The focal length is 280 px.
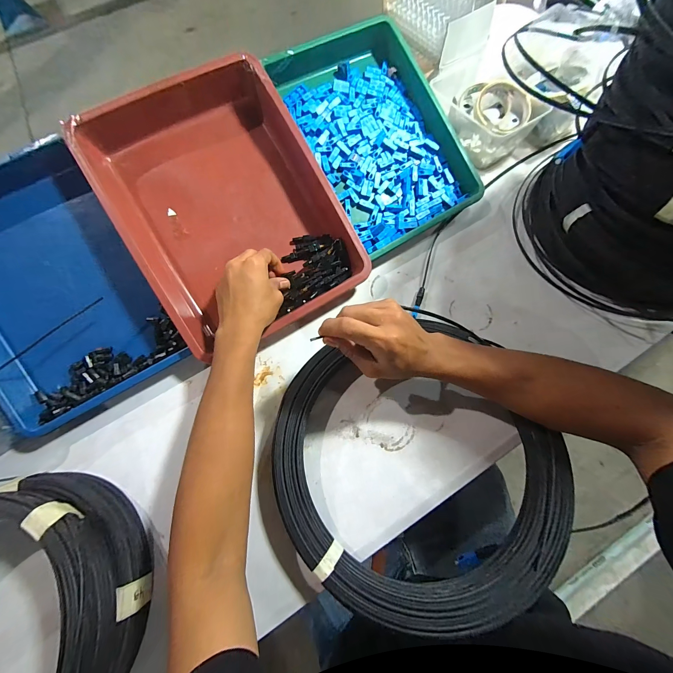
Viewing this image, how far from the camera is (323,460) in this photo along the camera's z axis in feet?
1.142

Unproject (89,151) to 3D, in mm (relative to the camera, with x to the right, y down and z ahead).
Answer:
(-308, -230, 353)

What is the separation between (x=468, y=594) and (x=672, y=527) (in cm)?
17.2

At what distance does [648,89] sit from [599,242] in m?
0.145

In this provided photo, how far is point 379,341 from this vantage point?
258 mm

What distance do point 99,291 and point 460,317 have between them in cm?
50.7

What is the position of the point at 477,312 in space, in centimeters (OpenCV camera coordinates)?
(20.3, -3.4, 40.7)

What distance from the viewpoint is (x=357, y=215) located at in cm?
44.8

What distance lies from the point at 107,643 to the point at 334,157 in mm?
604

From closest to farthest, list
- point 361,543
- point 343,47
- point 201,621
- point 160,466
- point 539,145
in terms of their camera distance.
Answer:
point 201,621
point 361,543
point 160,466
point 343,47
point 539,145

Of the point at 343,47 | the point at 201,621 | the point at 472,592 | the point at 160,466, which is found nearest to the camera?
the point at 201,621

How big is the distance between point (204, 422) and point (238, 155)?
0.379 meters

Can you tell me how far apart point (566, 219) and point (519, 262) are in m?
0.074

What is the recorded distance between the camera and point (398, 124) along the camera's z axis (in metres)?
0.455

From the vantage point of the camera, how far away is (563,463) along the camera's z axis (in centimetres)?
29.8

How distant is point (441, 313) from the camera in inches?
16.20

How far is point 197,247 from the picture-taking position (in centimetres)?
40.9

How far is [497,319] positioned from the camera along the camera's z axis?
0.399 m

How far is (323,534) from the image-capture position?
29.5 cm

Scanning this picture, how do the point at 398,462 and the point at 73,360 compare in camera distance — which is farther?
the point at 73,360

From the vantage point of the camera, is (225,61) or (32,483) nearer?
(32,483)

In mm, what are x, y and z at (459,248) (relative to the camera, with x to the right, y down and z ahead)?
(194, -138, 446)

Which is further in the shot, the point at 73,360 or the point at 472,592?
the point at 73,360
